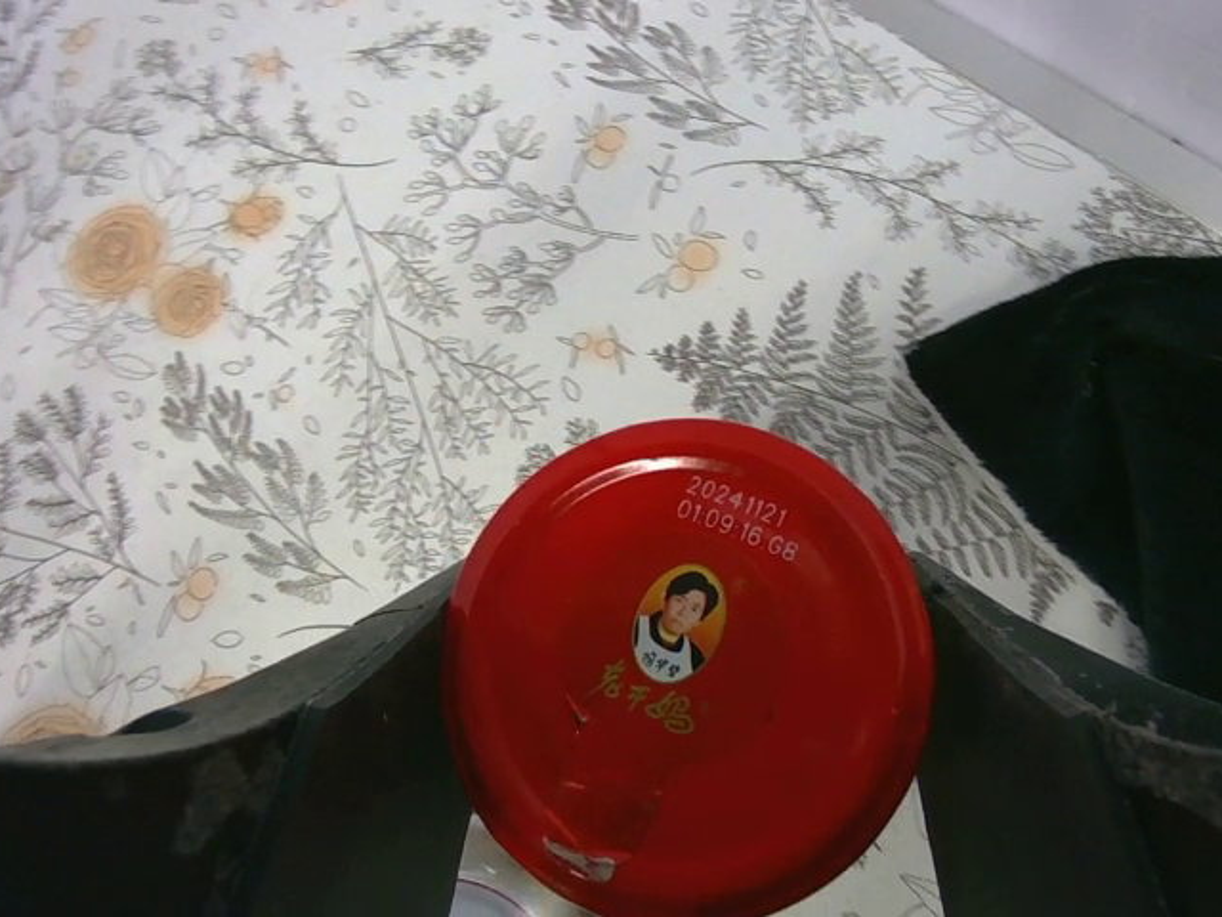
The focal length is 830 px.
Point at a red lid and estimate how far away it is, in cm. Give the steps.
Pixel: (690, 658)
Edge pixels: (445, 668), (932, 668)
Size in pixels = 932 − 445 = 487 px
Physical size ≈ 6.5 cm
Distance = focal length × physical size / size in pixels = 830 × 6.5 / 487 = 11.1 cm
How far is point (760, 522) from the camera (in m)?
0.11
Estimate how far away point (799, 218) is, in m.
0.27
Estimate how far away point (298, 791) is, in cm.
7.5
